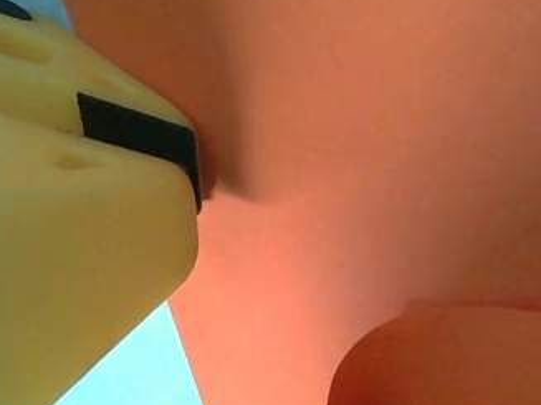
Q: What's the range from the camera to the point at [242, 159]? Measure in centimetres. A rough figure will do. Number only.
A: 9
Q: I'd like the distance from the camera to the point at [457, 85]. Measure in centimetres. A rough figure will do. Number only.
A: 6
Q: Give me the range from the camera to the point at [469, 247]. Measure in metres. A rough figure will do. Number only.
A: 0.07
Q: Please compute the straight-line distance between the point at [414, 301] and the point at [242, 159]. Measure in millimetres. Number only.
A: 31
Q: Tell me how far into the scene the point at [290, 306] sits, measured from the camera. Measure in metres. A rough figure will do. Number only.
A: 0.09
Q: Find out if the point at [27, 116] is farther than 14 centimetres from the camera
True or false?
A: False
